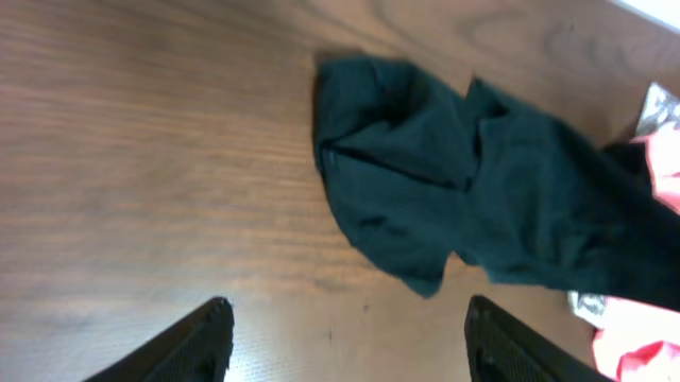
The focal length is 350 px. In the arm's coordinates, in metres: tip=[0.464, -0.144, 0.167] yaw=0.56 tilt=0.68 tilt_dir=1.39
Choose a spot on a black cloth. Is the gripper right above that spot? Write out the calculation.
Black cloth: at (465, 175)
Where the gripper would land: (227, 243)
Gap right in the image ≈ 0.205 m
Gap up in the image ≈ 0.056 m
Image right, in the arm's axes = (cos(yaw), sin(yaw)) = (cos(0.56), sin(0.56)) = (0.847, 0.531)
Image up, in the arm's axes = (-sin(yaw), cos(yaw)) = (-0.531, 0.847)
Move = gap right × image right + gap up × image up = 0.205 × (0.847, 0.531) + 0.056 × (-0.531, 0.847) = (0.144, 0.156) m
Goal = tip + move = (0.464, -0.144) + (0.144, 0.156) = (0.608, 0.012) m
Distance to move = √(0.144² + 0.156²) = 0.212 m
Lined up (within 0.02 m)? 0.212 ≥ 0.02, so no
